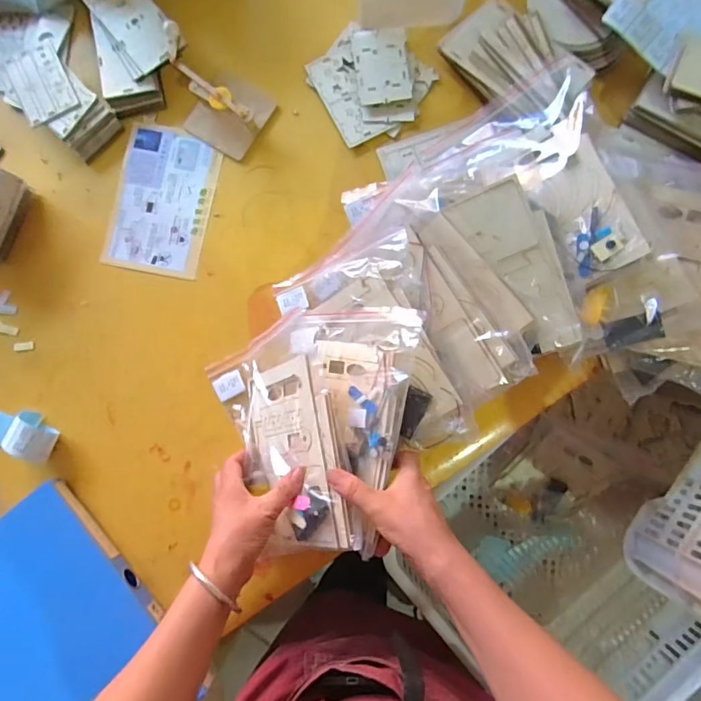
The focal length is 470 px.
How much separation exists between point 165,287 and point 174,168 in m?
0.168

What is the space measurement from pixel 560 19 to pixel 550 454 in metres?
0.687

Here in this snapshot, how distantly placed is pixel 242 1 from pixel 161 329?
1.693 feet

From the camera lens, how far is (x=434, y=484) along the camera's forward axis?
59.6 centimetres

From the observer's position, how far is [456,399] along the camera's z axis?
523 mm

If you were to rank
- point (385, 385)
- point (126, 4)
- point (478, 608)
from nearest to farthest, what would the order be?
point (478, 608), point (385, 385), point (126, 4)

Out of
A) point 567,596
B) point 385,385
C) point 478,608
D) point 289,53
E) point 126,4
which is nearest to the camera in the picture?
point 478,608

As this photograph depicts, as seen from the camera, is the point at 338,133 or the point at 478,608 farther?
the point at 338,133

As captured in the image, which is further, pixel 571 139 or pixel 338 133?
pixel 338 133

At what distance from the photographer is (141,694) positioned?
36.0 centimetres

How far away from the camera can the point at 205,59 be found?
27.59 inches

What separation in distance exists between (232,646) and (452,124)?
4.297 feet

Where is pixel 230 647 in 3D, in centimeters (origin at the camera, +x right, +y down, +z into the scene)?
(-31.4, 77.4, 121.5)

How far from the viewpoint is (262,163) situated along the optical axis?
2.109 feet

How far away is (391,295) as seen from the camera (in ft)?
1.775

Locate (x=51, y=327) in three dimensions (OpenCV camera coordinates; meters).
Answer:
(-0.413, -0.032, 0.643)

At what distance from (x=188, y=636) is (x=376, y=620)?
447mm

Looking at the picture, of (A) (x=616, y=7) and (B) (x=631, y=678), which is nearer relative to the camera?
(A) (x=616, y=7)

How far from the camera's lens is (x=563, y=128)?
555 millimetres

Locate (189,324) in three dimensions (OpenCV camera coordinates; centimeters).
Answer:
(-21.8, -3.6, 63.2)

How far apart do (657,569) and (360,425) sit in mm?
424

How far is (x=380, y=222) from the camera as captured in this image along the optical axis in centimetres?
56.4

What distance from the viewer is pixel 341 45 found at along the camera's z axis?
0.645 m
